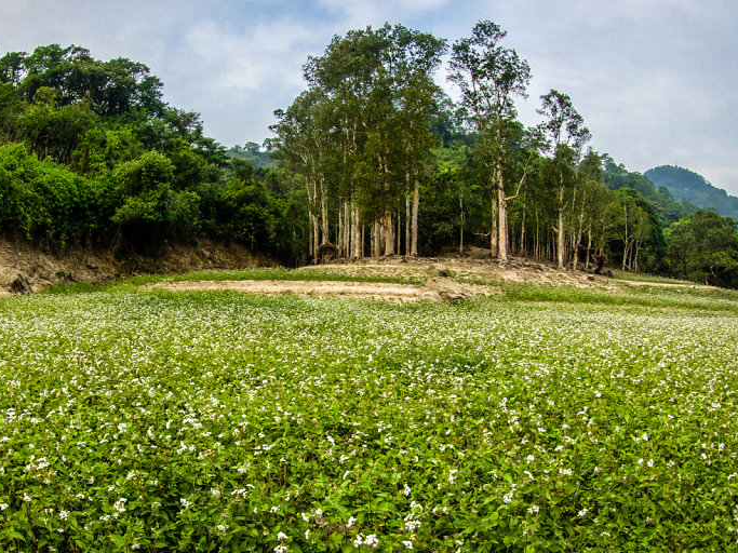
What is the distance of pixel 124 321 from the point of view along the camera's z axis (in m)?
13.8

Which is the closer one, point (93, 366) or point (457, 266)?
point (93, 366)

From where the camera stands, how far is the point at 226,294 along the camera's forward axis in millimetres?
22214

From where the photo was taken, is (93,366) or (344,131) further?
(344,131)

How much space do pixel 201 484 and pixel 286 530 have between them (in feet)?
3.89

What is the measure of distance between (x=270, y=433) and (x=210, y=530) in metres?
1.93

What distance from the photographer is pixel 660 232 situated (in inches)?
3362

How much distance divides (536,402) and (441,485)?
3.34 metres

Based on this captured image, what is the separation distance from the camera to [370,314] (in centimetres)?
1656

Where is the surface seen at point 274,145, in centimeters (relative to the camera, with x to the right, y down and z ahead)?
(-950, -1313, 5323)

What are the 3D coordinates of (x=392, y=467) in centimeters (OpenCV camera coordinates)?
(23, 198, 570)

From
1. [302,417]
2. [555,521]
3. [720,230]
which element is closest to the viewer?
[555,521]

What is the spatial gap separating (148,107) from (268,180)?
53.6 feet

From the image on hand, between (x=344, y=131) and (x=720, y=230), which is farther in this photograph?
(x=720, y=230)

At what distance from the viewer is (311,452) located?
5.92 metres

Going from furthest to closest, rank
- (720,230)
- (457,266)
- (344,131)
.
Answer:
(720,230), (344,131), (457,266)

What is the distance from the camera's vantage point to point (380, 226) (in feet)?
135

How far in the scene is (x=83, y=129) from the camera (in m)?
39.3

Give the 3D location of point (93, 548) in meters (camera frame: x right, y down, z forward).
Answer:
(-2.24, 2.22, 4.14)

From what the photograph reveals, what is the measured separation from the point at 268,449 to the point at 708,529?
4.09 metres

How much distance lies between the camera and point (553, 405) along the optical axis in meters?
7.93

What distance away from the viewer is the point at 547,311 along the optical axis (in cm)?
2100

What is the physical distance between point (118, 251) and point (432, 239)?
3919cm
